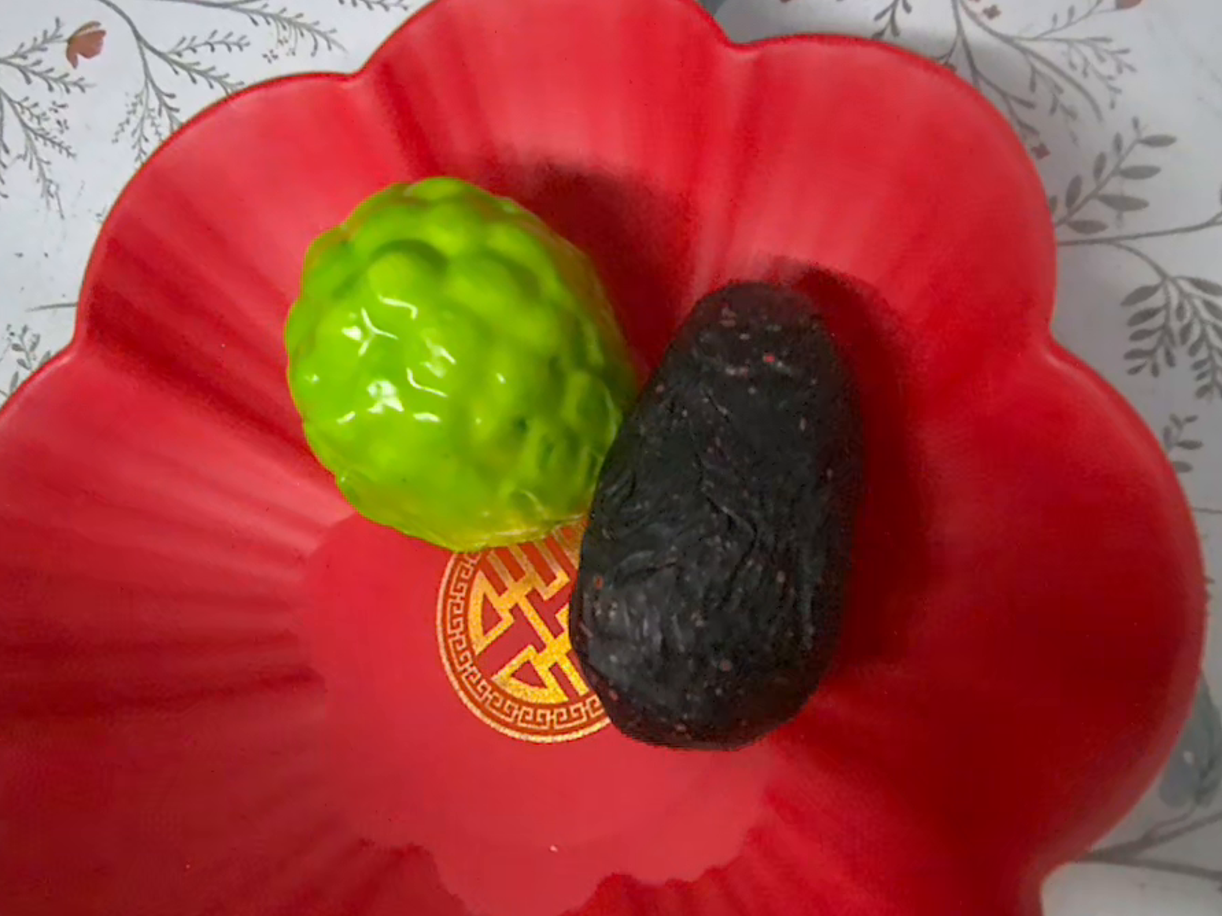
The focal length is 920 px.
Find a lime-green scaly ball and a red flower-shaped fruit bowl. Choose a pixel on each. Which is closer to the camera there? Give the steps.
Lime-green scaly ball: pixel (453, 364), depth ≈ 16.8 cm
Red flower-shaped fruit bowl: pixel (189, 613), depth ≈ 23.1 cm
Comparison: 16.8 < 23.1
Closer: lime-green scaly ball
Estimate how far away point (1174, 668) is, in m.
0.147
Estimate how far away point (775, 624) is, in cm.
16.2
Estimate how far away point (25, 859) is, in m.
0.195
